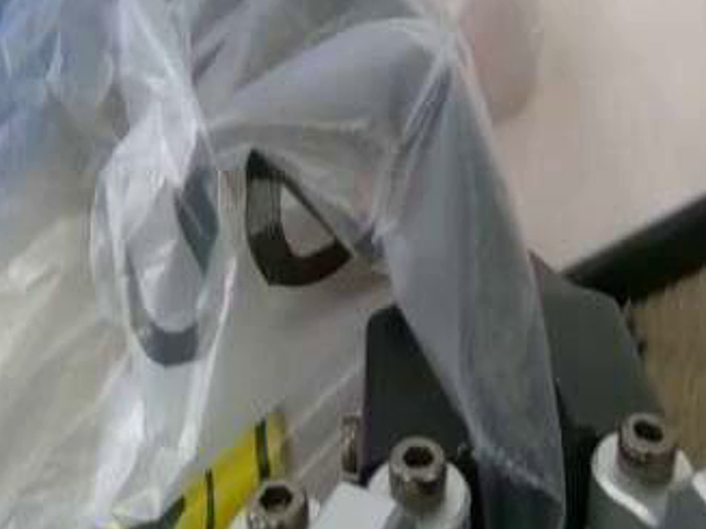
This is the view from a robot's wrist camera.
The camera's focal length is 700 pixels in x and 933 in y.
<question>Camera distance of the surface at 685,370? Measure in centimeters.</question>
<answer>47.1 cm</answer>
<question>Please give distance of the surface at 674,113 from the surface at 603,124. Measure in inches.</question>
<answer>1.7 in</answer>
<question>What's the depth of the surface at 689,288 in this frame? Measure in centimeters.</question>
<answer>49.2 cm</answer>
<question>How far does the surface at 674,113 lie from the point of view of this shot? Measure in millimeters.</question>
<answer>426 mm</answer>
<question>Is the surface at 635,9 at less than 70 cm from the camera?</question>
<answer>yes</answer>
